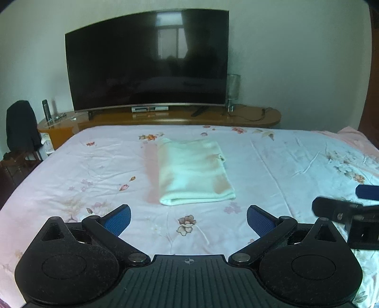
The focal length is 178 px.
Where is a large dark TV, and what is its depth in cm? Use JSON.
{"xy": [146, 64], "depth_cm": 105.3}
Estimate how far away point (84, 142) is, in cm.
66.9
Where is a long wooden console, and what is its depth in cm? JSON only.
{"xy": [165, 117], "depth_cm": 120.3}
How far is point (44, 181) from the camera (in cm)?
44.7
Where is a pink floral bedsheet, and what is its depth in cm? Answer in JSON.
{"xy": [82, 170], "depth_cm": 50.8}
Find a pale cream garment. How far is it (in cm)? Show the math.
Pixel: (193, 172)
Edges: (158, 172), (225, 169)
Apparent size = √((225 - 158)² + (172 - 169)²) = 67 px
Physical size ≈ 18.3 cm
Depth = focal length × physical size / apparent size = 178 × 18.3 / 67 = 48.6 cm
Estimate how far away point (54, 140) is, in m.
1.23
